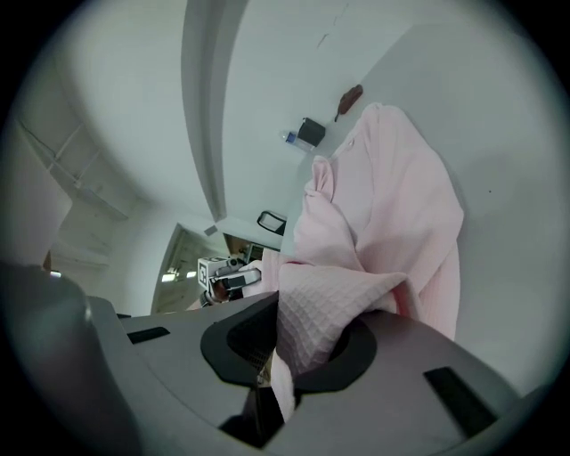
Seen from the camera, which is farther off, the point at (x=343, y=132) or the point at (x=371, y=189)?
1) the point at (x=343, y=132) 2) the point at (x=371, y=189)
1
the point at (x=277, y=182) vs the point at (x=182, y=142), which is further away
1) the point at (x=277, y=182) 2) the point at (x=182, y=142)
1
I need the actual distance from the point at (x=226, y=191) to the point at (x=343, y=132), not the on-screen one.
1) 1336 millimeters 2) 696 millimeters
1
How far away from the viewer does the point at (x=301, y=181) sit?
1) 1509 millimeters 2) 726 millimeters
2
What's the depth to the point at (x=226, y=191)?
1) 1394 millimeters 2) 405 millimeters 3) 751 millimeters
1
